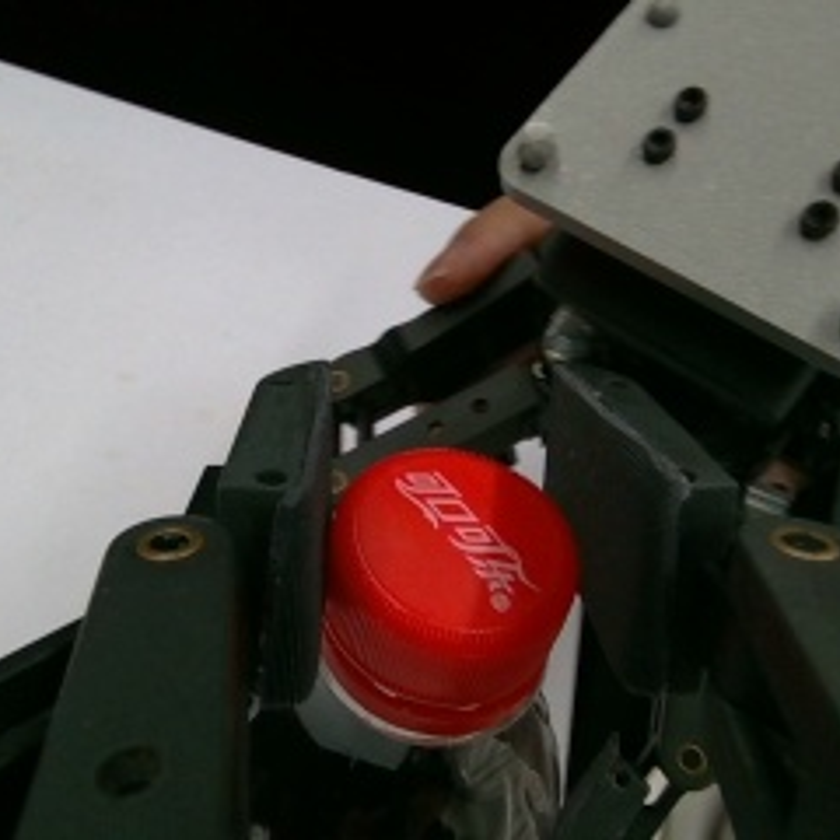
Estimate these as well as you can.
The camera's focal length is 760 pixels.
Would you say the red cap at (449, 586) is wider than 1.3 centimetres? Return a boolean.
True
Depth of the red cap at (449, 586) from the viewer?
Approx. 8.9 centimetres
